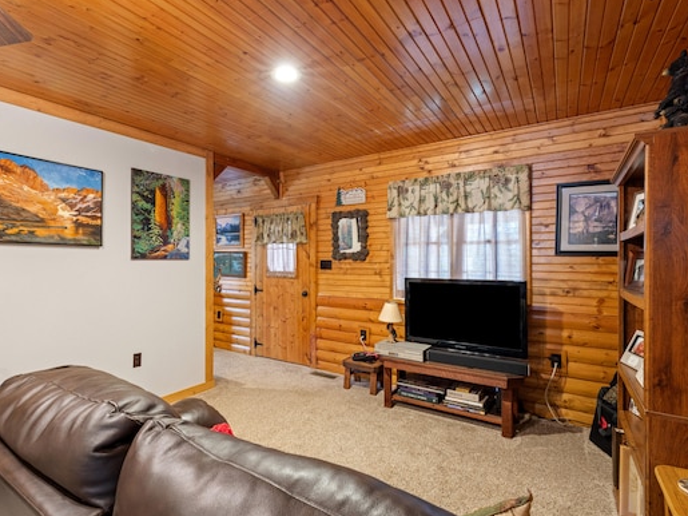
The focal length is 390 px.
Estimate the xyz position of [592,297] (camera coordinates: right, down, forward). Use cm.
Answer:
(198, 32, 334)

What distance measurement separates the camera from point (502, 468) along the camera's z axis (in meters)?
2.64

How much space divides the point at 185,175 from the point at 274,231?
1547 millimetres

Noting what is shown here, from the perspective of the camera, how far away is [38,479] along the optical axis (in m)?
0.93

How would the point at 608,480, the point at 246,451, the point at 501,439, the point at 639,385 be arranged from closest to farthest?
the point at 246,451 < the point at 639,385 < the point at 608,480 < the point at 501,439

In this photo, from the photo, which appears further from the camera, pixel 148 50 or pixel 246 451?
pixel 148 50

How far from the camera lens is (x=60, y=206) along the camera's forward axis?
2.80 meters

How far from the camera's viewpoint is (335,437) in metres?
2.96

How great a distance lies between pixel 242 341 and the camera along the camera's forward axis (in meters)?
5.56

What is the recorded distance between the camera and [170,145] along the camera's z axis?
142 inches

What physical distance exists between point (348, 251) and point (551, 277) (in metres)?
2.01

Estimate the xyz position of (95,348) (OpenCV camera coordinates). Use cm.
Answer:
(-200, 73, 301)

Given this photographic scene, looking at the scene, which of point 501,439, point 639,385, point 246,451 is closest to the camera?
point 246,451

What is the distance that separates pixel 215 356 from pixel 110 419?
15.4 ft

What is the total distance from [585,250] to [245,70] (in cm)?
294

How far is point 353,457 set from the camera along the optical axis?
2.68 metres

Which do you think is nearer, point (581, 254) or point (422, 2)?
point (422, 2)

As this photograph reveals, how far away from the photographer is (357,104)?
2989 millimetres

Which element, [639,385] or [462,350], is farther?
[462,350]

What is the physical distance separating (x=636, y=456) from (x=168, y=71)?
10.3ft

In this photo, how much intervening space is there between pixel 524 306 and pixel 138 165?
346cm

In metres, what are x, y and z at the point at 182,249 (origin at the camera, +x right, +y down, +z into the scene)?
(-1.58, -0.08, 3.72)

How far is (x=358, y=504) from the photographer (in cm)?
62
